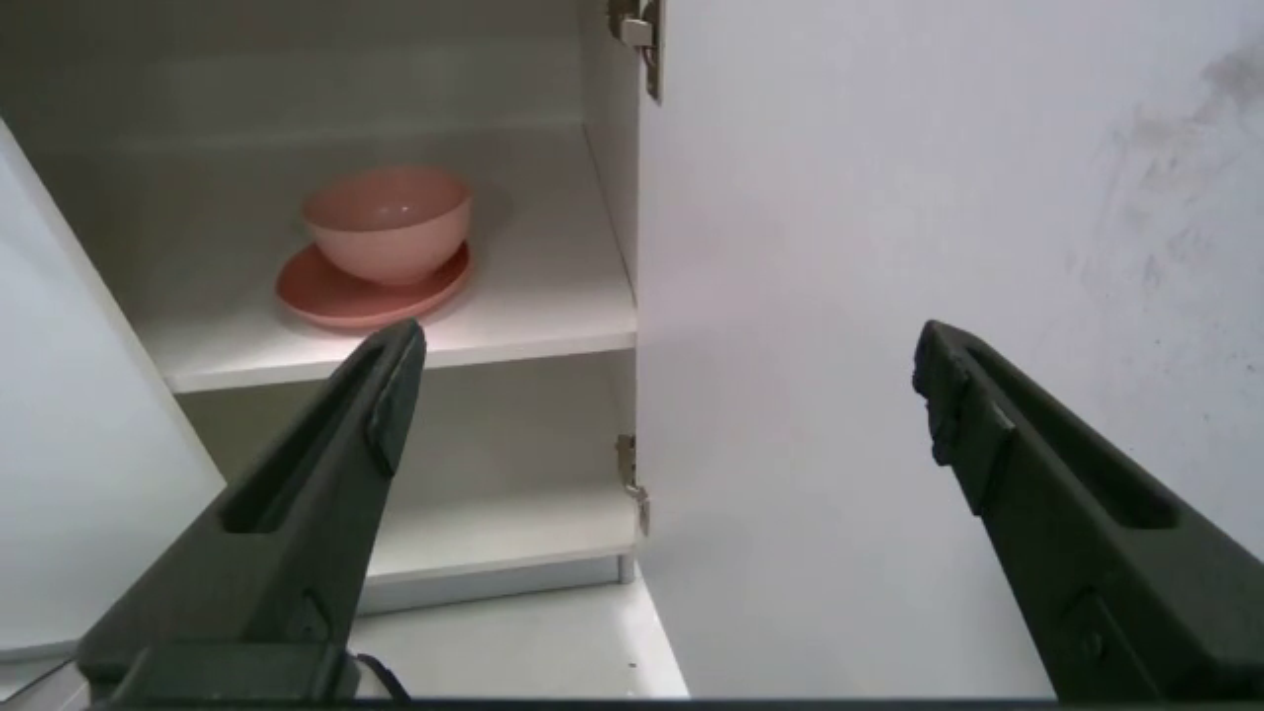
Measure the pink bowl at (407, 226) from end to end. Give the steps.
Physical span ≈ 12.9 cm
Edge pixels: (309, 226), (467, 226)
Span in pixels = 467 - 309 = 158 px
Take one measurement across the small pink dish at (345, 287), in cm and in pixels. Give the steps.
Physical span ≈ 15.3 cm
Edge pixels: (275, 287), (461, 287)
Span in pixels = 461 - 275 = 186 px
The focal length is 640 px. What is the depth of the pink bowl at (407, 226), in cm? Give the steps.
Distance = focal length × physical span / span in pixels = 640 × 12.9 / 158 = 52.3 cm
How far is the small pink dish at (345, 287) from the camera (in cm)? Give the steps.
Distance = focal length × physical span / span in pixels = 640 × 15.3 / 186 = 52.6 cm
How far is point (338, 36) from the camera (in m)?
0.739
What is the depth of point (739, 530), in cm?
37.5
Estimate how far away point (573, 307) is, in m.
0.525
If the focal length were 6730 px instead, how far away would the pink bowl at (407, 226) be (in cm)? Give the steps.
Distance = focal length × physical span / span in pixels = 6730 × 12.9 / 158 = 549.5 cm
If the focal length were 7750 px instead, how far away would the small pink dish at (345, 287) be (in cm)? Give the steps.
Distance = focal length × physical span / span in pixels = 7750 × 15.3 / 186 = 637.5 cm
